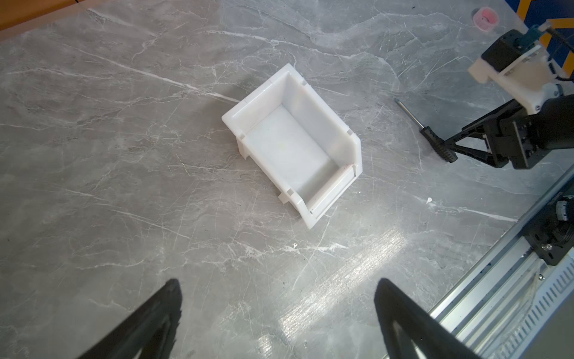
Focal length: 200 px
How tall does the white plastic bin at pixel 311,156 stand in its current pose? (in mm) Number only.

78

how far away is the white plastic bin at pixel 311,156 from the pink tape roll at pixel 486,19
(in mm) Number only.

502

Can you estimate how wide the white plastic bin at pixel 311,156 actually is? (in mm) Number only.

121

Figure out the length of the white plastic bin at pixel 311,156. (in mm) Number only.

181

